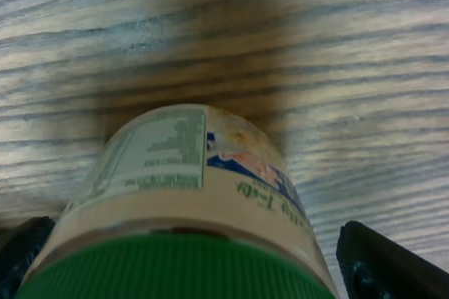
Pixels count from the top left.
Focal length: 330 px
- the green cap distance from viewpoint (centimetres): 5.0
